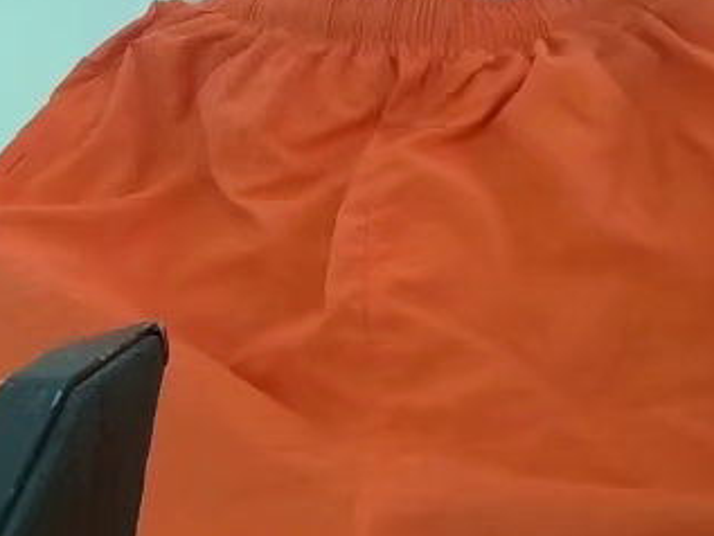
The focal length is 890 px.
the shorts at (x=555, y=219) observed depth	29 centimeters
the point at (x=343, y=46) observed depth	39 centimeters
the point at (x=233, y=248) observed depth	33 centimeters
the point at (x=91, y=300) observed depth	32 centimeters
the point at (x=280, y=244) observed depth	33 centimeters
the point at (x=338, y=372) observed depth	28 centimeters
